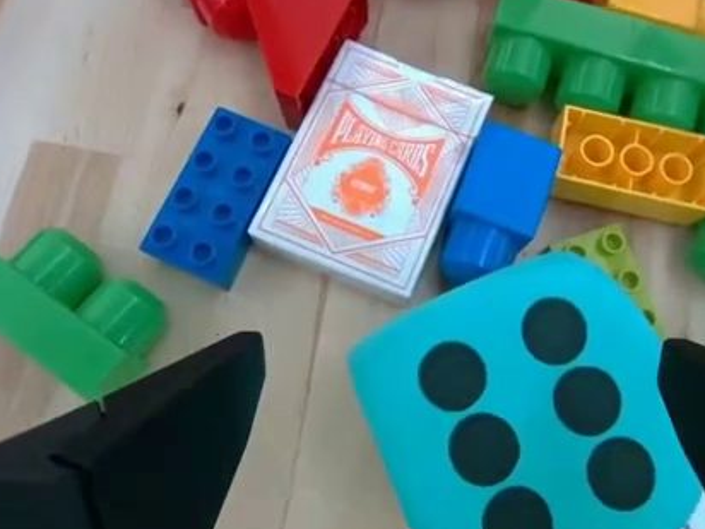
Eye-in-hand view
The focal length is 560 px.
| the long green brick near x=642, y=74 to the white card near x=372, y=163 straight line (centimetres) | 12 |
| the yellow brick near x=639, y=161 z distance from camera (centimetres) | 21 |
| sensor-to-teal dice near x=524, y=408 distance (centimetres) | 13 |
